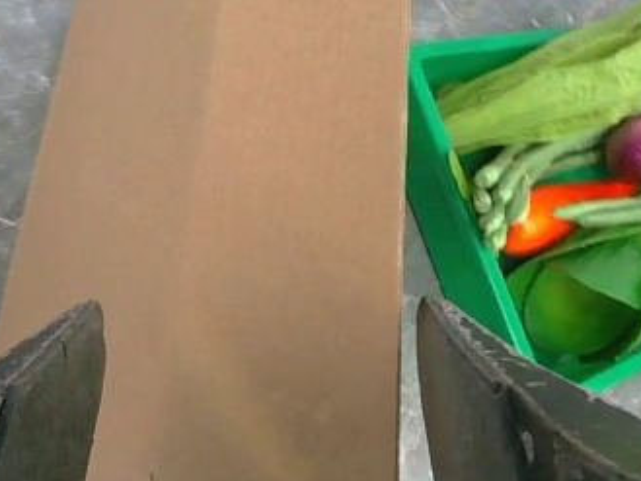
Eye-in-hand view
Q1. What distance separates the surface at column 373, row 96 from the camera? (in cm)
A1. ~16.3 centimetres

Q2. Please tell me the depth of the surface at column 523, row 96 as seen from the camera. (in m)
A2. ~0.524 metres

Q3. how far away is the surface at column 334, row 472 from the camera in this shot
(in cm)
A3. ~14.8 centimetres

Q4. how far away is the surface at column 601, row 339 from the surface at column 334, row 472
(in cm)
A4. ~41.6 centimetres

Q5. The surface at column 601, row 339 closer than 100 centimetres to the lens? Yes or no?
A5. yes

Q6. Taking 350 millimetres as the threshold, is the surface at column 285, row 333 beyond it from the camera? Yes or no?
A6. no

